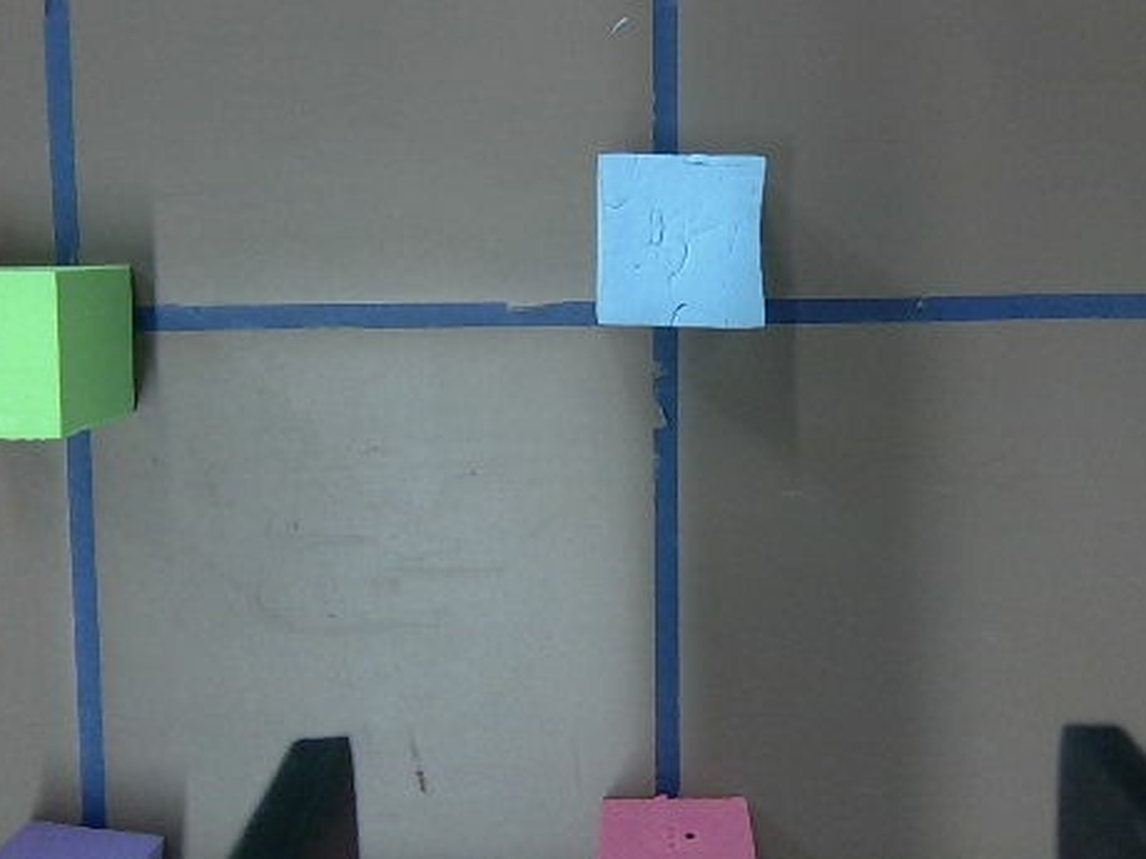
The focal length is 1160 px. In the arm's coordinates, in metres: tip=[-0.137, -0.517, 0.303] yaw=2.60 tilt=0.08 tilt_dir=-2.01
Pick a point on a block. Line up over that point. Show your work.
Block: at (678, 215)
Spot straight below the gripper: (654, 461)
Offset right in the picture: about 0.010 m
Offset up in the picture: about 0.095 m
Picture right, in the arm's axes = (cos(yaw), sin(yaw)) = (cos(2.60), sin(2.60)) = (-0.857, 0.516)
Picture up, in the arm's axes = (-sin(yaw), cos(yaw)) = (-0.516, -0.857)
Move = offset right * picture right + offset up * picture up = 0.010 * (-0.857, 0.516) + 0.095 * (-0.516, -0.857) = (-0.058, -0.076) m
New position = tip + move = (-0.137, -0.517) + (-0.058, -0.076) = (-0.195, -0.593) m
Length of the move = sqrt((-0.058)^2 + (-0.076)^2) = 0.096 m
Lined up before moving (within 0.02 m)? 0.096 >= 0.02, so no
